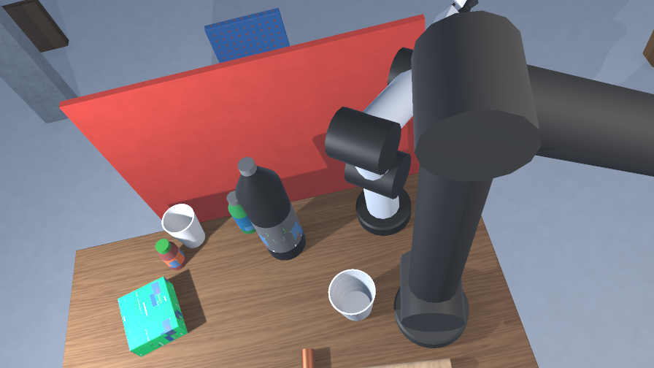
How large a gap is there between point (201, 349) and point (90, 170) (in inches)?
73.98

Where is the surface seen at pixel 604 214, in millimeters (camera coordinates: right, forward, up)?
(1105, 2065, -121)

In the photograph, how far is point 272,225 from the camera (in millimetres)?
994

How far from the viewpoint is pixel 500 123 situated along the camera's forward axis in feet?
1.397

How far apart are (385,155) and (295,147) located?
79.3 cm

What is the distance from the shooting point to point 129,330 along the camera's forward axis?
1049 mm

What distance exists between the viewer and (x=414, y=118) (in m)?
0.482

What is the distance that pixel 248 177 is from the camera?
0.901 m

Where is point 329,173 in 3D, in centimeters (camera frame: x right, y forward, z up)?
(0.9, 176.5, 3.6)

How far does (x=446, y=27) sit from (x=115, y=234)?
223.7cm

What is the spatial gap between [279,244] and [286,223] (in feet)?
0.233

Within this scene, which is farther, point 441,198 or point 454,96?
point 441,198

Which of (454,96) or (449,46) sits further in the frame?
(449,46)

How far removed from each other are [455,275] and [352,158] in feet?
0.811

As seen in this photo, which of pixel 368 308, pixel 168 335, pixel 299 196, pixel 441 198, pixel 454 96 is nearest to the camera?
pixel 454 96

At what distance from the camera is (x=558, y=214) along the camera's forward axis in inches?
82.55

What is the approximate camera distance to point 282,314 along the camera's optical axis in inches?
42.00

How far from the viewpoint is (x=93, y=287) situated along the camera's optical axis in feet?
3.847

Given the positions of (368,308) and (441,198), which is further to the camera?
(368,308)

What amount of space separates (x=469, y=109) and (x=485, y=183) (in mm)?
159

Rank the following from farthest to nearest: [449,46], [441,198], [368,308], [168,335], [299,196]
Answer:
1. [299,196]
2. [168,335]
3. [368,308]
4. [441,198]
5. [449,46]

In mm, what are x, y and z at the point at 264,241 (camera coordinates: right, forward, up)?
(-129, 1069, -118)

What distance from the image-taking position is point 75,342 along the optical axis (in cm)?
110.9
